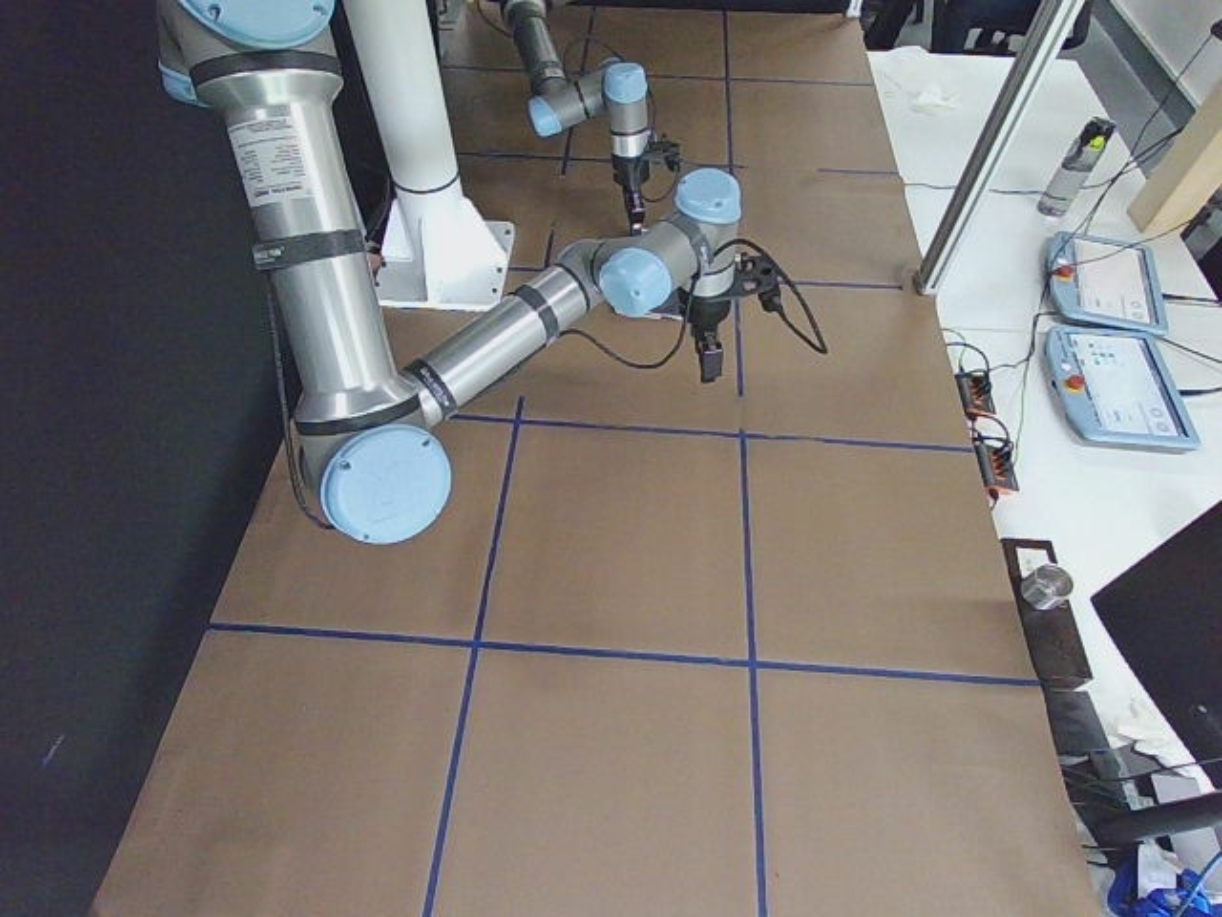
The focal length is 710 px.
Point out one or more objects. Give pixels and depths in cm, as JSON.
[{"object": "clear water bottle", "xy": [1075, 165], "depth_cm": 168.0}, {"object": "black monitor", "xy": [1163, 610], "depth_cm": 88.6}, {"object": "orange black connector strip", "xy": [995, 463], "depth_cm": 128.4}, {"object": "aluminium frame post", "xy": [1051, 37], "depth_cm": 102.0}, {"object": "small metal cup", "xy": [1043, 587], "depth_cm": 108.6}, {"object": "crumpled white tissue", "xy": [932, 100], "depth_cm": 203.6}]
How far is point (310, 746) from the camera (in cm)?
94.4
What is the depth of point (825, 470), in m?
1.197
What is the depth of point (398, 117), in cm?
115.2
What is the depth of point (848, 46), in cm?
205.4
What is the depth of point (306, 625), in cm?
104.2
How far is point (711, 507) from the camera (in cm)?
115.7
